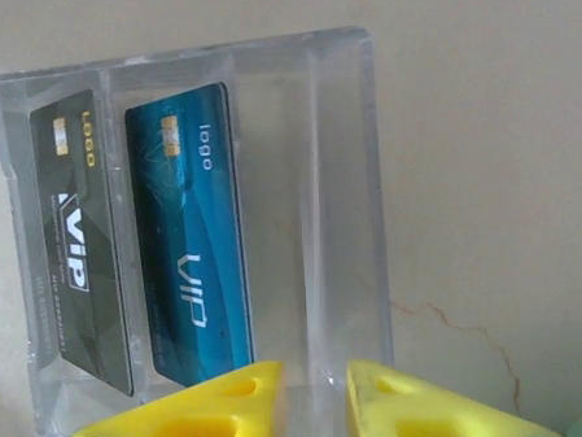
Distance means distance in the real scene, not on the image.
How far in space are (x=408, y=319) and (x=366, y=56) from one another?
0.10m

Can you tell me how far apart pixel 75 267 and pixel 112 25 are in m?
0.08

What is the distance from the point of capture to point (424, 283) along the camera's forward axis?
18.3 centimetres

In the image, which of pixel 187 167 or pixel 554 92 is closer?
pixel 187 167

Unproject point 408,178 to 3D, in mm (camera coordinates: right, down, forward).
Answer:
(42, -14, 179)

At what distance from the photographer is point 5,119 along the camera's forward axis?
7.15 inches

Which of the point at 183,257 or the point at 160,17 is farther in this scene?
the point at 160,17

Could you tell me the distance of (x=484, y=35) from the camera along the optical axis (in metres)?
0.17

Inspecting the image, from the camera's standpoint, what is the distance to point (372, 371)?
85mm

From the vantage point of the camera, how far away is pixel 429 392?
7.7cm

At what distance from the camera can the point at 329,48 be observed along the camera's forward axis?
175 millimetres

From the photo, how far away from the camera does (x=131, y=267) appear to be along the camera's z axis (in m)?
0.14

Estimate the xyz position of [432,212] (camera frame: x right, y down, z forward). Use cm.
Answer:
(5.1, -0.2, 18.0)

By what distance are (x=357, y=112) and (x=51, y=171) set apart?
104mm

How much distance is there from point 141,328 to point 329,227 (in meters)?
0.07

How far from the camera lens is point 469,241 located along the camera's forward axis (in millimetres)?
181

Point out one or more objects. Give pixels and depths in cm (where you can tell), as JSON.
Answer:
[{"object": "clear plastic box", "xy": [345, 218]}, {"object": "dark grey card", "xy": [81, 244], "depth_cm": 15.4}, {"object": "blue card", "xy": [193, 235], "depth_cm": 13.9}]

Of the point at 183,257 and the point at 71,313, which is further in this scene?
the point at 71,313
